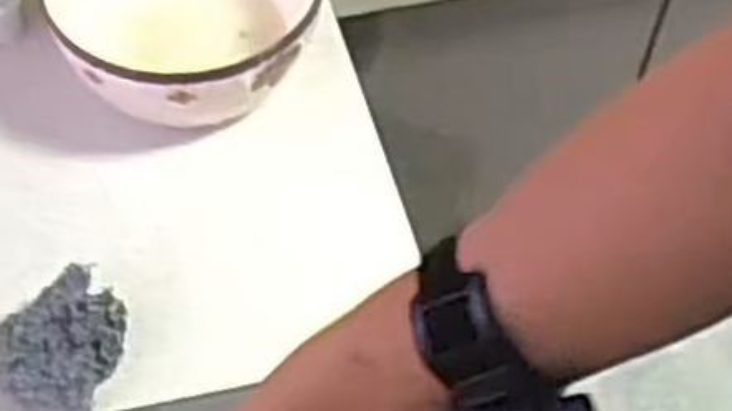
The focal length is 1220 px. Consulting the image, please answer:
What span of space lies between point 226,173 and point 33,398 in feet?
0.752

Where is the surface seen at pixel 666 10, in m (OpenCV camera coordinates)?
(0.281, -0.184, 1.180)

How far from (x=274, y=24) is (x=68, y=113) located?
0.552ft

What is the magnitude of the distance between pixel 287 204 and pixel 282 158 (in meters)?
0.042

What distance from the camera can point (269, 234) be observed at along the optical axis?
2.788 ft

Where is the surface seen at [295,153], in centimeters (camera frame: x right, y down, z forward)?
(-5.2, -3.8, 89.2)

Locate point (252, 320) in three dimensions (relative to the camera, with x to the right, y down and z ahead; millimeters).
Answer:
(-74, 75, 800)

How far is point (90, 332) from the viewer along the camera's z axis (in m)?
0.725

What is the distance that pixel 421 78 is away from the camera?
1181mm

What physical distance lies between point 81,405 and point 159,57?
0.310 meters

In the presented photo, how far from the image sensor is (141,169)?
87.5 centimetres

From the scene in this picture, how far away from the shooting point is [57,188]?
0.850m

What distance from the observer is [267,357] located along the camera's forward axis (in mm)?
787

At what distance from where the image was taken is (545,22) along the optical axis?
1142 millimetres

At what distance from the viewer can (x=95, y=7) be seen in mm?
912

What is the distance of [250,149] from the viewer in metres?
0.891
